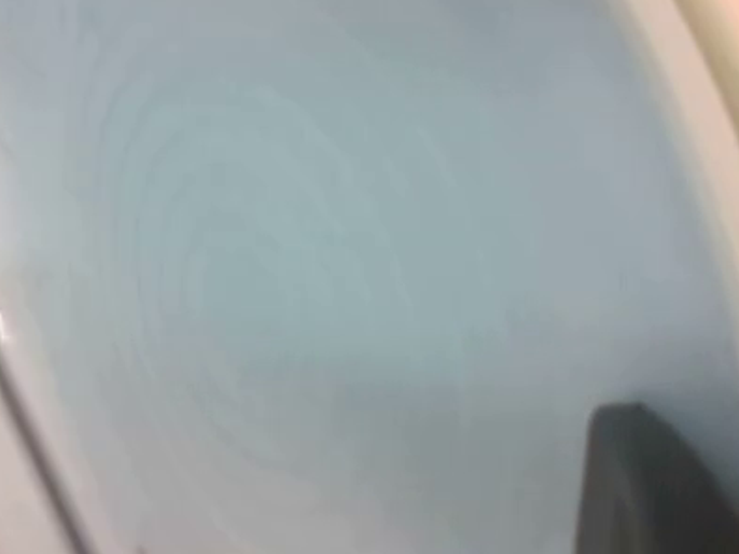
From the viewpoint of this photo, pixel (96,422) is 0.199 metres away.
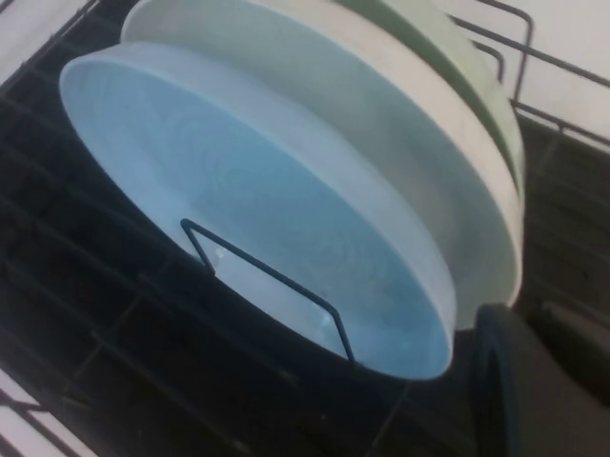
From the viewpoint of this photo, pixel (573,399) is 0.078 metres away.
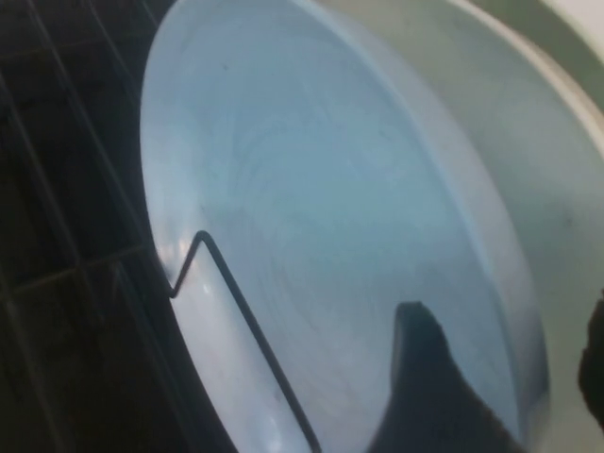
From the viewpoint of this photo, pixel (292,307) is 0.205 metres away.
